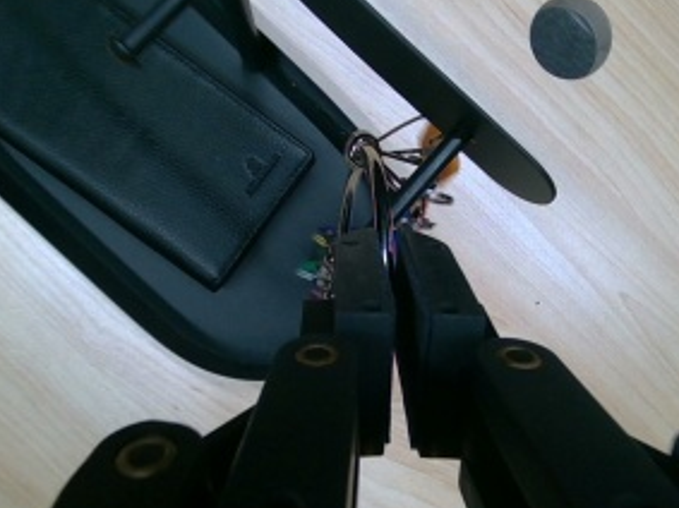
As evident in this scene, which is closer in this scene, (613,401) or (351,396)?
(351,396)

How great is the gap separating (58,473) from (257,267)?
0.550ft

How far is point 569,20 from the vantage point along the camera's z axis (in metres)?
0.31

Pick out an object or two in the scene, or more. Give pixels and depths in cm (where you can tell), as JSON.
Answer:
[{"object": "grey round cap", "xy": [567, 34], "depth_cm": 30.6}, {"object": "bar", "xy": [437, 87]}, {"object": "key ring", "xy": [373, 185]}, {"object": "black wallet", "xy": [121, 113], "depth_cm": 27.5}]

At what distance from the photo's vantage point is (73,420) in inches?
11.88

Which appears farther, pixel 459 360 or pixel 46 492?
pixel 46 492

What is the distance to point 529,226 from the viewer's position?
0.31 m

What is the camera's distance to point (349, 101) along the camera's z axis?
0.988 ft

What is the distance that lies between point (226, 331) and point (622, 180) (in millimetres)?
253

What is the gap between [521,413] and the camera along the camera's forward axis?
0.199ft

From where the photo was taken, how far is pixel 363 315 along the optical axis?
0.08 m

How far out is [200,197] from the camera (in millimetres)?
279

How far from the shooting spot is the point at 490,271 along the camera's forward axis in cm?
31.1

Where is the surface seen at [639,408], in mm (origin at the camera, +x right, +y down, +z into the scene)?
(186, 96, 320)

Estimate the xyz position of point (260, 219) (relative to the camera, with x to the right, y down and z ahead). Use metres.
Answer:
(-0.042, -0.019, 0.280)

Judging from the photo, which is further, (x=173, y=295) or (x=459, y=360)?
(x=173, y=295)

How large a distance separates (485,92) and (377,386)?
0.27 m

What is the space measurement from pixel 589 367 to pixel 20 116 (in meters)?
0.35
